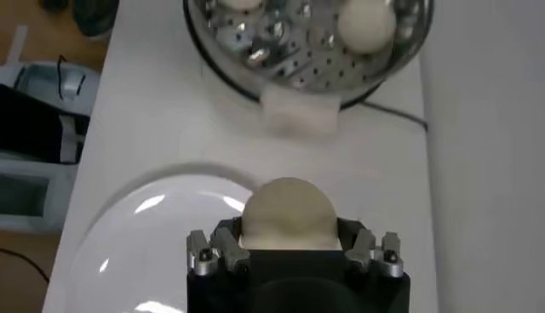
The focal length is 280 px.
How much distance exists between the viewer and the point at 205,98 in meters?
0.482

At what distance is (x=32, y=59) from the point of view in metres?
1.191

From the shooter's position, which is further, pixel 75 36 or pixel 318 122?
pixel 75 36

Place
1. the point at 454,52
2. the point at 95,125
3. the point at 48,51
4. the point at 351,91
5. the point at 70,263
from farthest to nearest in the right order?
the point at 48,51 → the point at 454,52 → the point at 95,125 → the point at 70,263 → the point at 351,91

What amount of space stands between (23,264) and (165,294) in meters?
0.961

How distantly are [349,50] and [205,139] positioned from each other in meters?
0.260

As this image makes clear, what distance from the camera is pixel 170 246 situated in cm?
41.3

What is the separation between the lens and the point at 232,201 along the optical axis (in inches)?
16.98

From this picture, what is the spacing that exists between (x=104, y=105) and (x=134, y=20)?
0.549 ft

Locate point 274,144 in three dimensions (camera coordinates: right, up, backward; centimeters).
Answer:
(-0.2, 2.3, -48.3)

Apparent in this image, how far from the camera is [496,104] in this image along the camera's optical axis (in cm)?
40.6

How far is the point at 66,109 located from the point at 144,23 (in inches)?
25.14

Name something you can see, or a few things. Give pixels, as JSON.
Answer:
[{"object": "baozi", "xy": [287, 213]}]

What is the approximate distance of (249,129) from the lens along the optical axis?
1.580 ft

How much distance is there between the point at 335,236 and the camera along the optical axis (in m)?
0.226

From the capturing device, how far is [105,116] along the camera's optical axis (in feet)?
1.464

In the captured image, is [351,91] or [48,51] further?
[48,51]

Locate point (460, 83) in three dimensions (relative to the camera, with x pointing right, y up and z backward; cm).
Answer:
(31.8, 12.7, -47.6)
